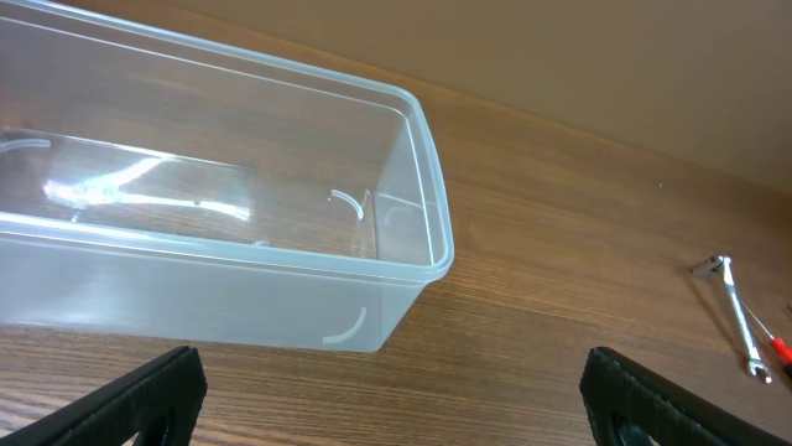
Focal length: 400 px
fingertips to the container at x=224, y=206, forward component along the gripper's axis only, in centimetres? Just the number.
21.2
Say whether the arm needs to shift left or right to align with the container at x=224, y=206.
left
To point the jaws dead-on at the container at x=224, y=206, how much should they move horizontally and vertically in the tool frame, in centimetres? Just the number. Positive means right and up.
(-13.3, -5.1)
